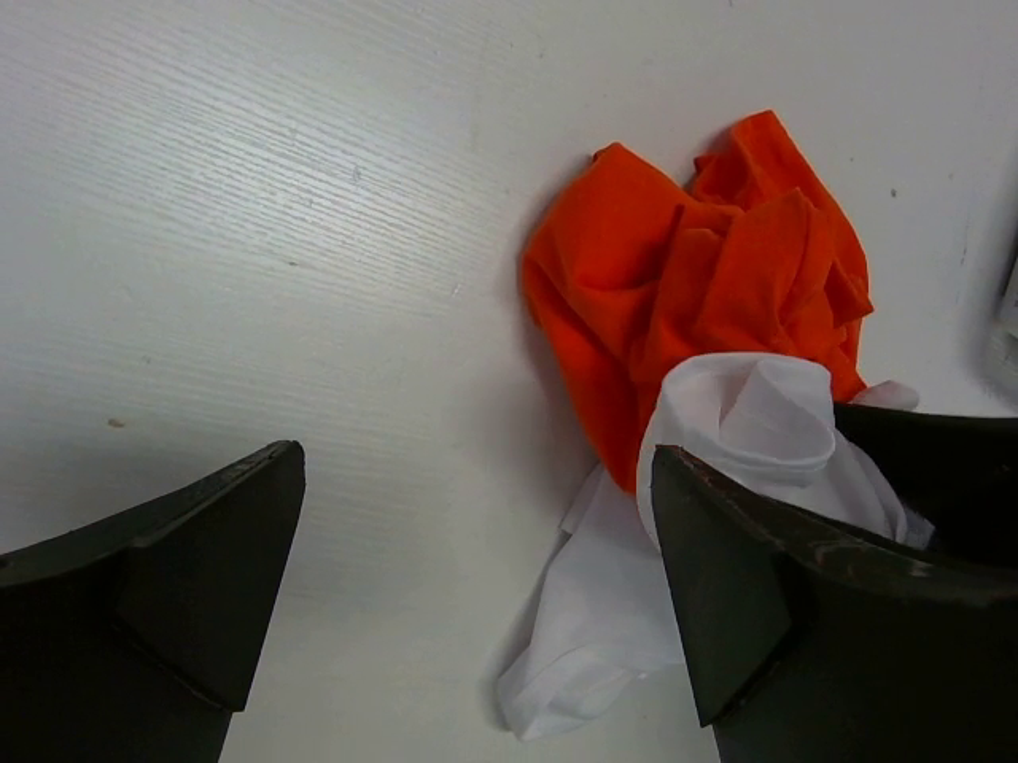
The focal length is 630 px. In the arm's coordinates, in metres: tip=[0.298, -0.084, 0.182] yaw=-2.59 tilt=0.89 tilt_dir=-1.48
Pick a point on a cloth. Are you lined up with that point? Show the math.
Cloth: at (648, 274)
Where the gripper would land if it went straight down: (318, 387)
Error right in the image ≈ 0.154 m
Error up in the image ≈ 0.056 m
Image right, in the arm's axes = (cos(yaw), sin(yaw)) = (cos(-2.59), sin(-2.59)) = (-0.852, -0.524)
Image up, in the arm's axes = (-sin(yaw), cos(yaw)) = (0.524, -0.852)
Move = error right × image right + error up × image up = 0.154 × (-0.852, -0.524) + 0.056 × (0.524, -0.852) = (-0.102, -0.128) m
Goal = tip + move = (0.298, -0.084) + (-0.102, -0.128) = (0.196, -0.212) m
Distance to move = √((-0.102)² + (-0.128)²) = 0.164 m
Lined up (within 0.02 m)? 0.164 ≥ 0.02, so no
